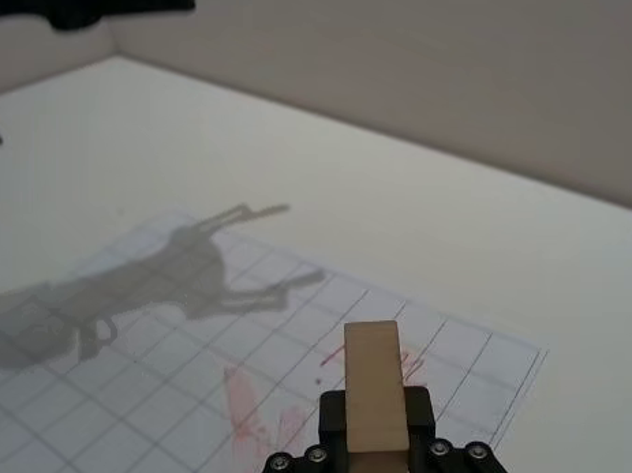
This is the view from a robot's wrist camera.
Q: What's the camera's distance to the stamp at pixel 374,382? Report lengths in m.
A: approximately 0.162 metres
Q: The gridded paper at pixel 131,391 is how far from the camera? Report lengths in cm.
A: approximately 27.8 centimetres
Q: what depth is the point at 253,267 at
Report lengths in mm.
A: approximately 350 millimetres
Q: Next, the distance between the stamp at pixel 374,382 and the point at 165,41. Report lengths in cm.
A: approximately 58.2 centimetres
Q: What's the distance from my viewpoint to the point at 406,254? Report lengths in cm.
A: approximately 34.7 centimetres
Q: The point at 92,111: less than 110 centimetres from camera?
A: yes
